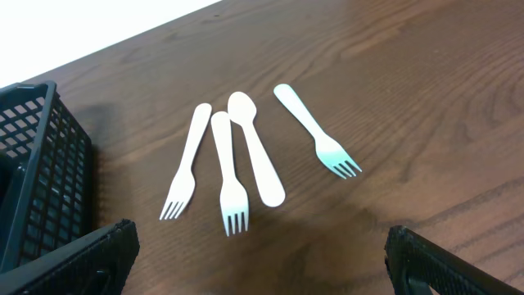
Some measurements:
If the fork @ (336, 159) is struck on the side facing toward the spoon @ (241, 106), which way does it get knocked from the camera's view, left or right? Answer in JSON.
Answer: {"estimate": "right"}
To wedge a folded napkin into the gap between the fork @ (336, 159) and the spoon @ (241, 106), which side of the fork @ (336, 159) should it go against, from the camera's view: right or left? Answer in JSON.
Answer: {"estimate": "left"}
